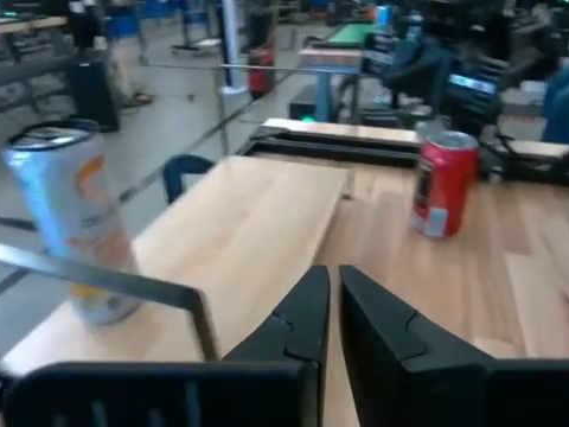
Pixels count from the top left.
For my lab report, what is the width of the red can near (446, 171)? I need it in centimetres. Answer in JSON.
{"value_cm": 6}
Could you figure out which of the red can near (446, 171) and the slim silver-and-blue canned beverage near (53, 153) is farther away? Answer in JSON.
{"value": "red can"}
Longest visible extent of the red can near (446, 171)? I need it in centimetres. Answer in JSON.
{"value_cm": 13}
